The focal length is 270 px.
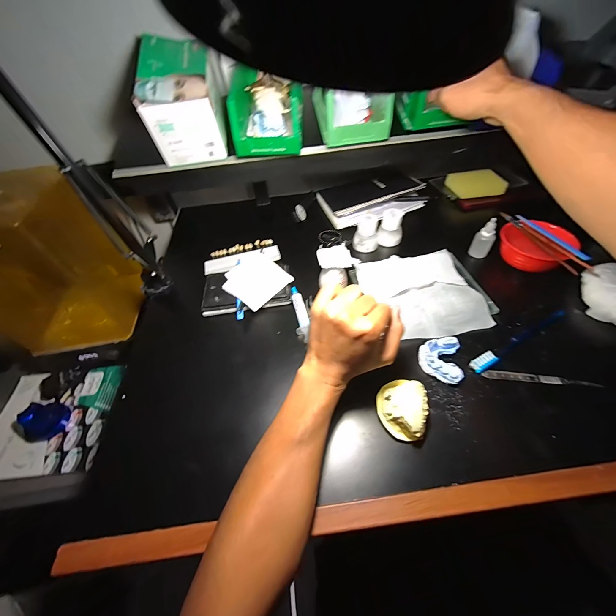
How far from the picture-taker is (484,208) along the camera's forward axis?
0.61 metres

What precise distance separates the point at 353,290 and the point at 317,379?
0.11 meters

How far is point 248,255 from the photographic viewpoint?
53.2 cm

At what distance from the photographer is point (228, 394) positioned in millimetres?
705

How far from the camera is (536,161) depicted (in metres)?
0.30

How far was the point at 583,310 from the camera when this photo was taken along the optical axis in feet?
1.38

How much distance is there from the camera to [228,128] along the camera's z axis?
438mm

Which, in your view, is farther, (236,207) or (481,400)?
(236,207)

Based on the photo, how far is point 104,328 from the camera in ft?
1.92

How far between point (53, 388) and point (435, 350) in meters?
0.78

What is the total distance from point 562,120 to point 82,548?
0.64m

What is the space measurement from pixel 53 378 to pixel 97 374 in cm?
8.8

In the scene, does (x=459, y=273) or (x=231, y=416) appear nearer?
(x=459, y=273)

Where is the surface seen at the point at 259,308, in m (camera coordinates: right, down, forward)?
(-0.081, 0.001, 0.456)

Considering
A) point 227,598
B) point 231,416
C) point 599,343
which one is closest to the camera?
point 227,598

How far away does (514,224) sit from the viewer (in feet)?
1.61

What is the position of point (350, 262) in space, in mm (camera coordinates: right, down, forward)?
(69, -74, 443)

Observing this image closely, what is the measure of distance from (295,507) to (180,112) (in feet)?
1.75

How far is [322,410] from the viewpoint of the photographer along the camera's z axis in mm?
281

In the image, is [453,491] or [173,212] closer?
[453,491]

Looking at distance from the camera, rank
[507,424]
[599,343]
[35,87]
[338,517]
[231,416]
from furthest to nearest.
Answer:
[231,416], [35,87], [599,343], [507,424], [338,517]

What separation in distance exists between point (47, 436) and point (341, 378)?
0.62m

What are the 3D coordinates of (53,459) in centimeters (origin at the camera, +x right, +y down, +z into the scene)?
(-48.4, 28.7, 51.6)
